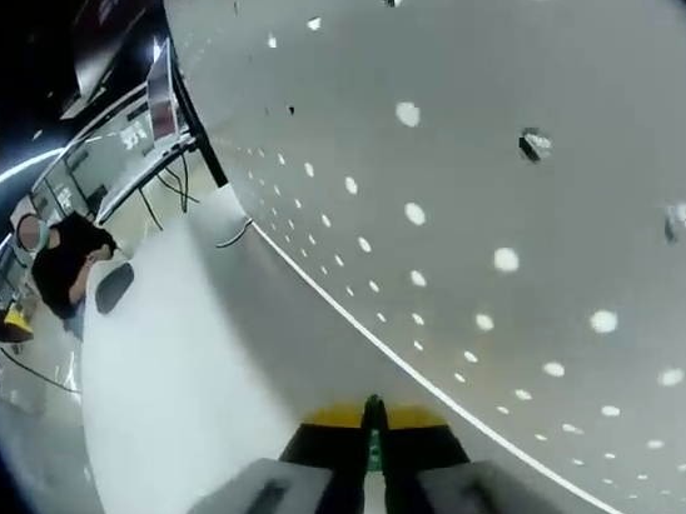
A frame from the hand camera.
| the spot at pixel column 424, row 188 or the spot at pixel column 188, row 435 in front | spot at pixel column 424, row 188 |
| camera distance the spot at pixel column 299, row 323 minus the pegboard at column 517, row 218 (m) | 0.16 |
| measured distance the pegboard at column 517, row 218 to the spot at pixel column 200, row 445 (m) | 0.24 |
| the spot at pixel column 523, row 332 depth value (m) | 0.06 |
| which nearer the spot at pixel column 200, row 445 or the spot at pixel column 258, row 246 | spot at pixel column 200, row 445 |
